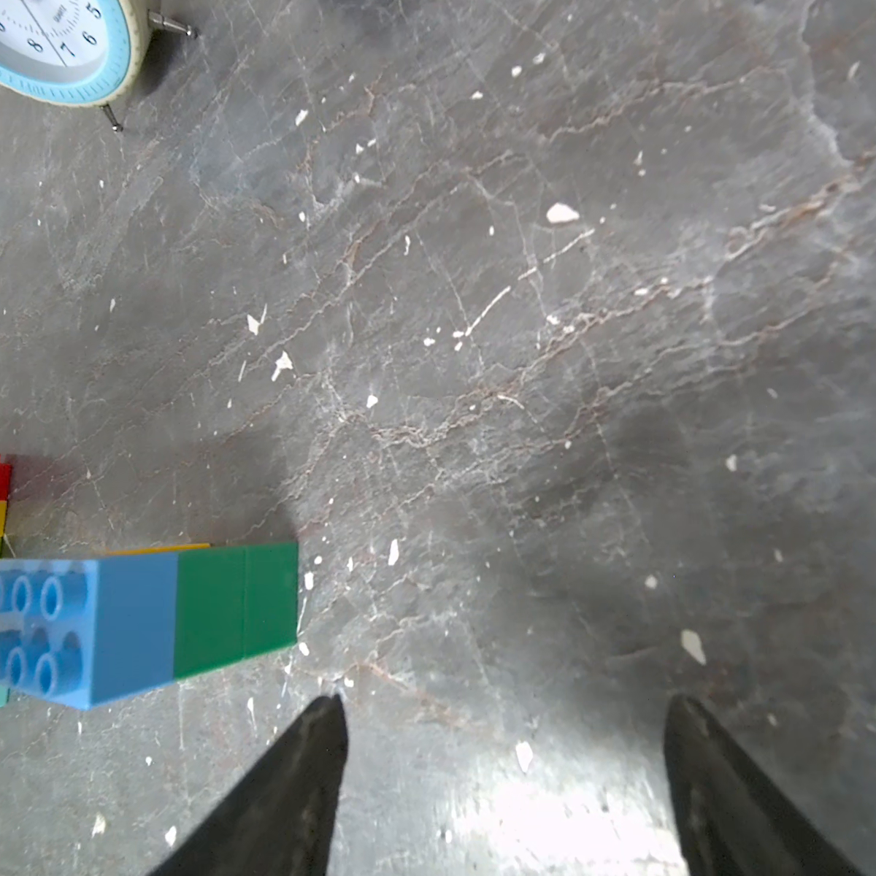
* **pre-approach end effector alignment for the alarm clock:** 19.7 centimetres to the left; 13.4 centimetres up.
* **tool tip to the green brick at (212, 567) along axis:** 4.7 centimetres.
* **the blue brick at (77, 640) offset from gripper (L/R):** 10.3 centimetres to the left.
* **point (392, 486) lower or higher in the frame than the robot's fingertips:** Higher.
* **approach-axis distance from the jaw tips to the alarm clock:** 19.7 centimetres.
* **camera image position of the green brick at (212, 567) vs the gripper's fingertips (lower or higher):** Higher.
